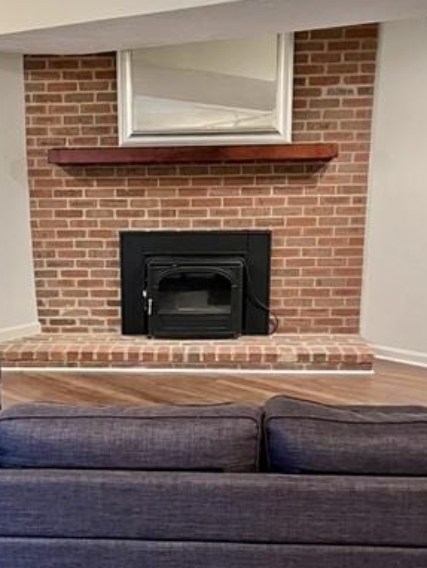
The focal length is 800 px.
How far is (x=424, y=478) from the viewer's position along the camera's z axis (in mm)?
1662

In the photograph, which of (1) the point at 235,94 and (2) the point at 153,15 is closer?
(2) the point at 153,15

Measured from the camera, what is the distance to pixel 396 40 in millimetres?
5358

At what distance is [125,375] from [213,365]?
570mm

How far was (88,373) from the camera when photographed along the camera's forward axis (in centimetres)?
513

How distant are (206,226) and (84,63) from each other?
52.9 inches

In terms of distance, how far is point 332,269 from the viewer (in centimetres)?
558

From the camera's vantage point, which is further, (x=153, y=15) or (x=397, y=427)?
(x=153, y=15)

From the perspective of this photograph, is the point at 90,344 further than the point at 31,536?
Yes

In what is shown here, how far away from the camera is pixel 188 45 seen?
210 inches

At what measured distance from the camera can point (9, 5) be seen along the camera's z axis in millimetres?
4310

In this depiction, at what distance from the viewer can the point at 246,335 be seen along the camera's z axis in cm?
559

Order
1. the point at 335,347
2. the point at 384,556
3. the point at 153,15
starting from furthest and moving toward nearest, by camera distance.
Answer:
the point at 335,347, the point at 153,15, the point at 384,556

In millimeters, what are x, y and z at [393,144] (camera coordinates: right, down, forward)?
(1146, -875, 5424)

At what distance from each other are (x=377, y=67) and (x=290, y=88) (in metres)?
0.58

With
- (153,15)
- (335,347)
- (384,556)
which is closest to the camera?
(384,556)

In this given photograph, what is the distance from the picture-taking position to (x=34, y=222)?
18.5 feet

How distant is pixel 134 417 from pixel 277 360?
3.47 m

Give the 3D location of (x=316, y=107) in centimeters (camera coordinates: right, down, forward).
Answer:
(65, -112, 546)

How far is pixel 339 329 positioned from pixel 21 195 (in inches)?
94.1

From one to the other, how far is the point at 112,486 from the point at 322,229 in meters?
4.12

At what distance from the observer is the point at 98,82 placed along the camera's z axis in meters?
5.49

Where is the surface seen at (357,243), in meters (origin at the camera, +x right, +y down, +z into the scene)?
(0.96, -0.26, 5.57)
